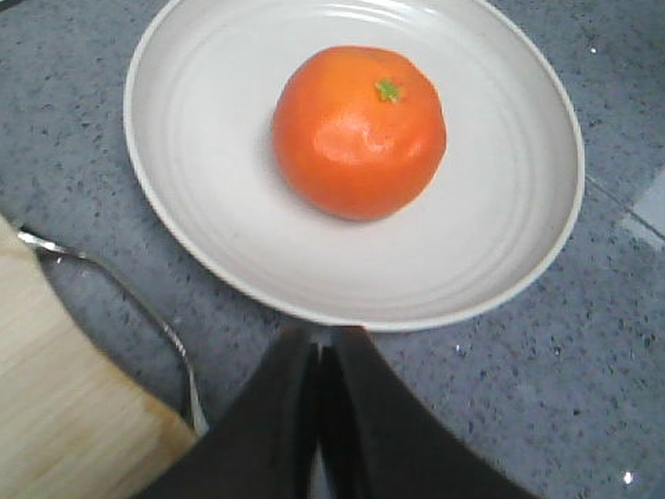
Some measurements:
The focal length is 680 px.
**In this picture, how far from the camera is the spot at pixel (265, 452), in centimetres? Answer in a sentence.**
Measured from the camera, the spot at pixel (265, 452) is 8.0 centimetres away.

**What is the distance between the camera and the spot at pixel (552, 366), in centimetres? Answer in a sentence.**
The estimated depth of the spot at pixel (552, 366) from the camera is 28.4 centimetres.

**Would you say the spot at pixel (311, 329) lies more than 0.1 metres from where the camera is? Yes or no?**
yes

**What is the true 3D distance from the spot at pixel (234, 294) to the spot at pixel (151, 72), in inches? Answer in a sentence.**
The 3D distance between the spot at pixel (234, 294) and the spot at pixel (151, 72) comes to 4.0 inches.

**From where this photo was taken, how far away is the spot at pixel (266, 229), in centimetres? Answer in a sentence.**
The distance between the lens and the spot at pixel (266, 229) is 28.6 centimetres.

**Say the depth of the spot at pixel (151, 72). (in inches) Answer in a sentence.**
The estimated depth of the spot at pixel (151, 72) from the camera is 11.3 inches.

